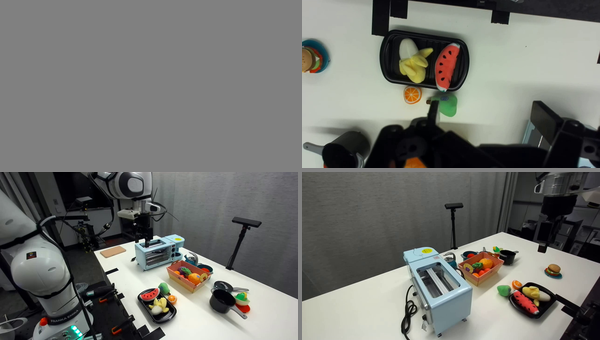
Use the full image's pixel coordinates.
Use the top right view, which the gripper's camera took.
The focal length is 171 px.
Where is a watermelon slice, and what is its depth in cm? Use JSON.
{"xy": [446, 66], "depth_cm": 46.8}
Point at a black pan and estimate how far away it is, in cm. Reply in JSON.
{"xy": [430, 72], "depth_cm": 52.2}
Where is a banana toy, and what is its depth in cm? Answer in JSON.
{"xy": [412, 62], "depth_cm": 46.7}
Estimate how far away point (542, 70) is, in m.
0.52
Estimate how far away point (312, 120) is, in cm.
57.6
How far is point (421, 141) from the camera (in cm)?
11.1
